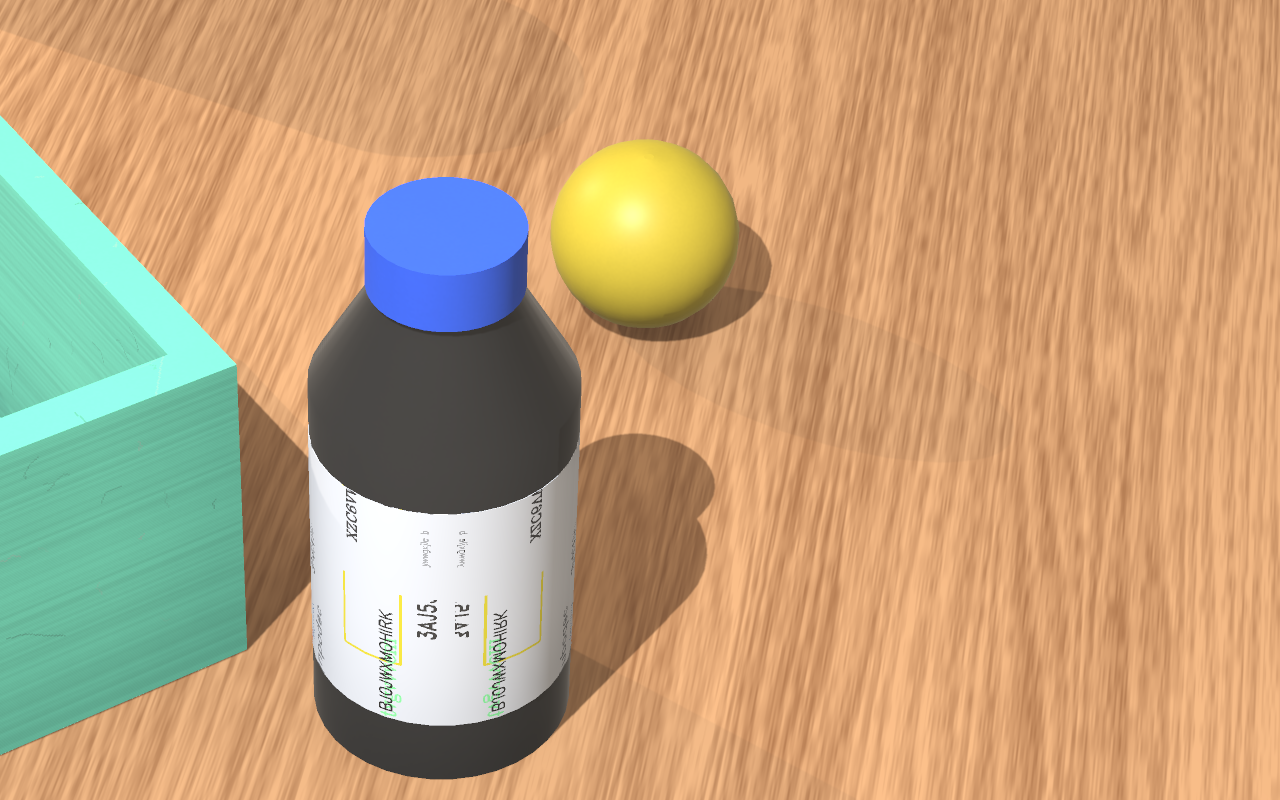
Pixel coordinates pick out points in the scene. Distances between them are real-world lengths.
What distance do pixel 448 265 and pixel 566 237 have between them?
15.9 centimetres

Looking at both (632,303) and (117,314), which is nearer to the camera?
(117,314)

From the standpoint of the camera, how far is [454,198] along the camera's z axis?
667 mm

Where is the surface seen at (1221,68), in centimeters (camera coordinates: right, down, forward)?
(14.8, -8.4, 92.1)

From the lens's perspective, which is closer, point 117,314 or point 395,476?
point 395,476

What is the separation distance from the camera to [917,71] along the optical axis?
0.914 metres

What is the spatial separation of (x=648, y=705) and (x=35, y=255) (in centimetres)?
15.5

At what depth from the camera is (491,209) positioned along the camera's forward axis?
665mm

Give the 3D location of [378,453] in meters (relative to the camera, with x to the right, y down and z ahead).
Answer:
(-0.048, 0.010, 0.665)

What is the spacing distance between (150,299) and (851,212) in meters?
0.218

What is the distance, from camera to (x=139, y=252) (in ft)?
2.764

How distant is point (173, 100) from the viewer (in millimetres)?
890

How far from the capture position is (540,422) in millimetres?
669

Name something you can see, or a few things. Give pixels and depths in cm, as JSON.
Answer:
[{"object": "ball", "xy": [644, 233], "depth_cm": 79.9}]

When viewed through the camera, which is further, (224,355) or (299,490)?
(299,490)

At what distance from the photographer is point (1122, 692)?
2.435ft

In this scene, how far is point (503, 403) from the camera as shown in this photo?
26.15 inches

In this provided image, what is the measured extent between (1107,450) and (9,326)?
0.241 m
